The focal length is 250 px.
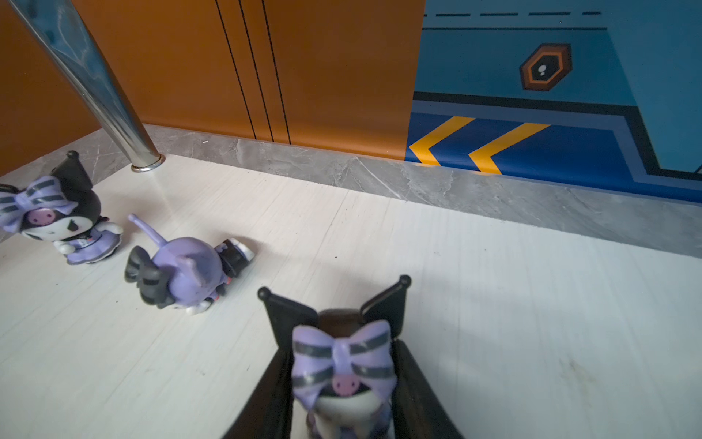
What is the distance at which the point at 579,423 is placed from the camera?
3.86 inches

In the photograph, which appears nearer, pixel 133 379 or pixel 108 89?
pixel 133 379

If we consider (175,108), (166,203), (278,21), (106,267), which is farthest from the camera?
(175,108)

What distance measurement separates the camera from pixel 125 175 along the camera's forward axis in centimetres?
24.2

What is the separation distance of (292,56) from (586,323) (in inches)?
15.40

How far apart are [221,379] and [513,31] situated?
0.373m

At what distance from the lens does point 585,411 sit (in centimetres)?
10.0

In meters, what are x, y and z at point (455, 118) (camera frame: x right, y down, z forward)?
(0.149, -0.117, 0.327)

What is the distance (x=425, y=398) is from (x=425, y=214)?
5.16 inches

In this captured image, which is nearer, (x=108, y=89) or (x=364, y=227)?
(x=364, y=227)

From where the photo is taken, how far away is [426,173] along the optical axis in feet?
1.075

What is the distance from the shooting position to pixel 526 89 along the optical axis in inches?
11.15

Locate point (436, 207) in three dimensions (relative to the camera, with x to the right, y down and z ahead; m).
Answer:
(0.071, -0.003, 0.186)

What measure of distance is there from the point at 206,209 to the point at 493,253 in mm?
212

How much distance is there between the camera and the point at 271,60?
0.360 m

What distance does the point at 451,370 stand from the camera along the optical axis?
0.371 feet

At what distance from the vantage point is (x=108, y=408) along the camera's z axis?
11.0 cm
